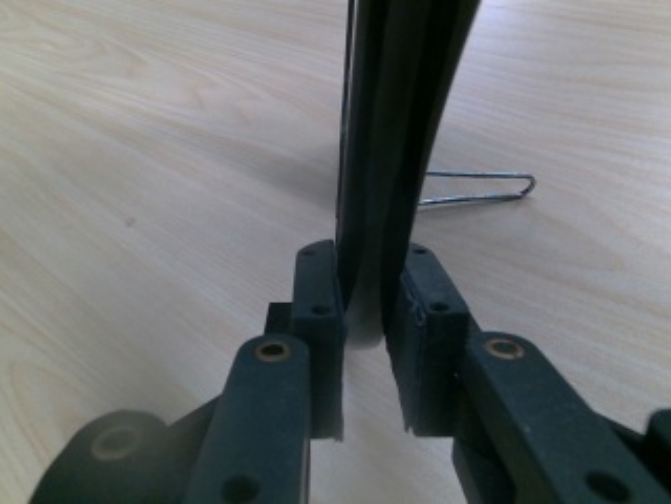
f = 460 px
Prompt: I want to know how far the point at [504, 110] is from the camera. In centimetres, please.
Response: 23.9 cm from the camera.

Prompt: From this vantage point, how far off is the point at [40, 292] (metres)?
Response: About 0.210 m from the camera.

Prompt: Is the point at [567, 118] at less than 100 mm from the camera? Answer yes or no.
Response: no

